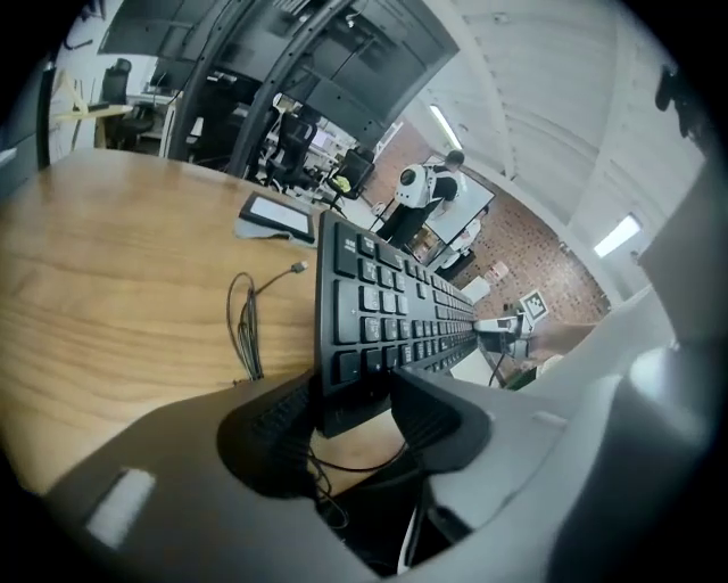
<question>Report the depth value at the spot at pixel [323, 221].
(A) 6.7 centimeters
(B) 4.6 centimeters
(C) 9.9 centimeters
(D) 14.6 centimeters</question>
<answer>C</answer>
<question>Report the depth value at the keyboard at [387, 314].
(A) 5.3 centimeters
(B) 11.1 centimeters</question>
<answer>B</answer>
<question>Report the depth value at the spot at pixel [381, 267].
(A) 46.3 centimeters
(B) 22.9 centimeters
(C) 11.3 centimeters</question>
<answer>C</answer>
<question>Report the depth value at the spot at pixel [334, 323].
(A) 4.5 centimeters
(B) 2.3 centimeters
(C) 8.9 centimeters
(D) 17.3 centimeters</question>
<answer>C</answer>
